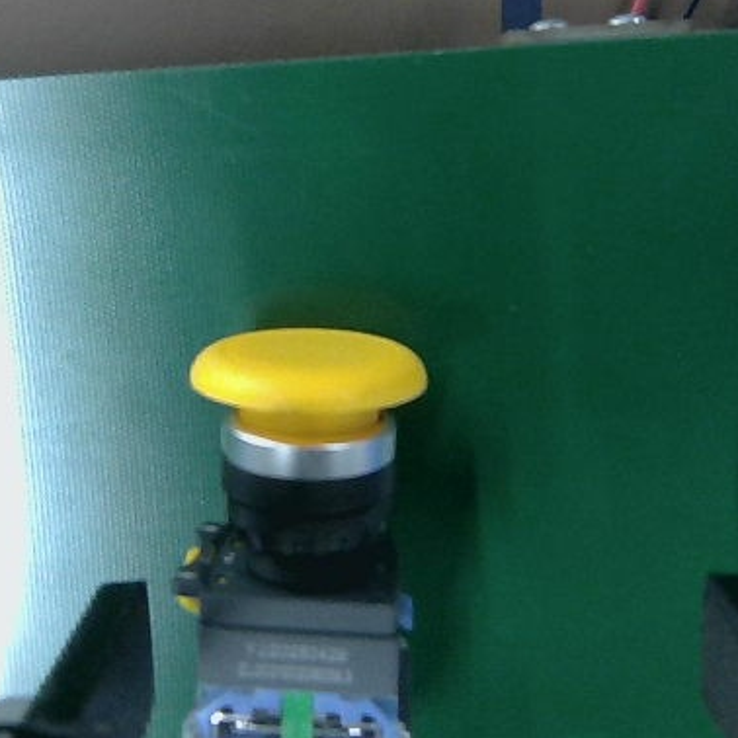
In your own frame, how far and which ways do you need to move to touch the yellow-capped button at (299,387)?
2.1 centimeters to the left, 4.0 centimeters up and 0.5 centimeters back from the fingertips.

